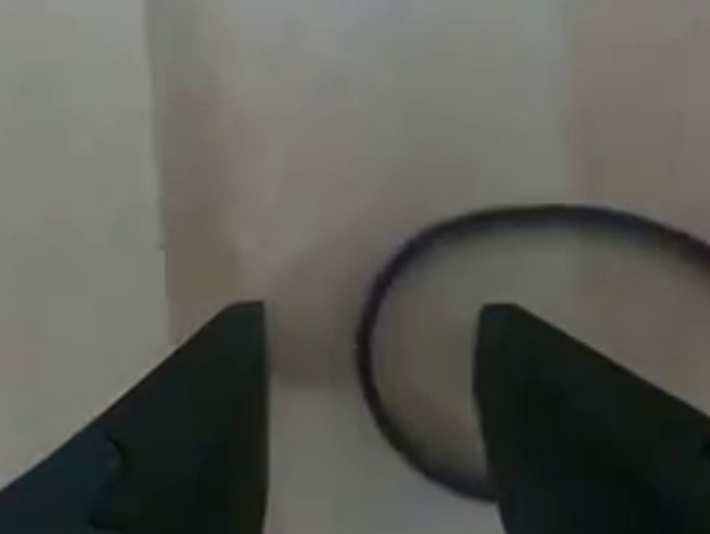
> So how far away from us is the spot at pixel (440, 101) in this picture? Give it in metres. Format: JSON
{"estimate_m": 0.108}
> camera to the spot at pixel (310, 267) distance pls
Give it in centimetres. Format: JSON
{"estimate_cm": 11.0}
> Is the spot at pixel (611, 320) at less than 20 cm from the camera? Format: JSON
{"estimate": true}
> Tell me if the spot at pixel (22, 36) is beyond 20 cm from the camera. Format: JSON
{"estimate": false}
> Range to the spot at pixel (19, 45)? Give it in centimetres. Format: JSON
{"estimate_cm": 10.3}
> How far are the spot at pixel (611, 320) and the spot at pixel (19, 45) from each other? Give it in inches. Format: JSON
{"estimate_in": 2.9}
